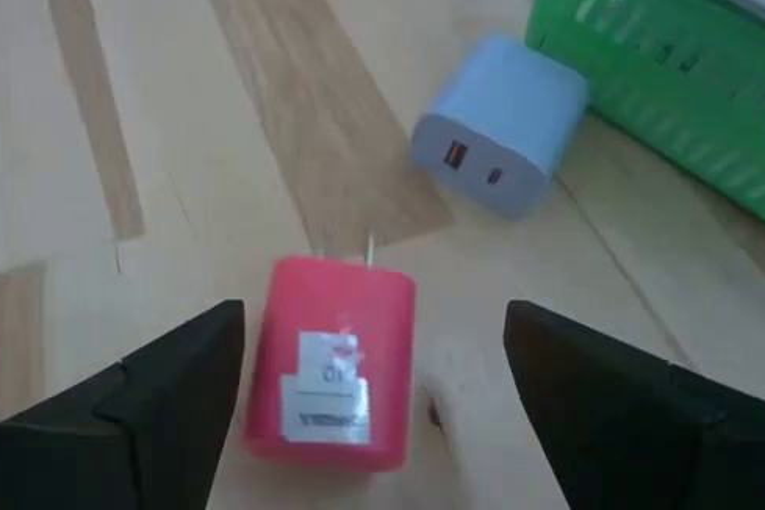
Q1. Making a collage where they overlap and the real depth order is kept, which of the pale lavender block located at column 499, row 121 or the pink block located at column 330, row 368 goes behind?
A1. The pale lavender block

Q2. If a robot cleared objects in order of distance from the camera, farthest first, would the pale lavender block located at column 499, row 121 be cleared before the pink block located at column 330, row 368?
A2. Yes

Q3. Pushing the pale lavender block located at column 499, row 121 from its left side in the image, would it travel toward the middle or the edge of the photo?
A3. The edge

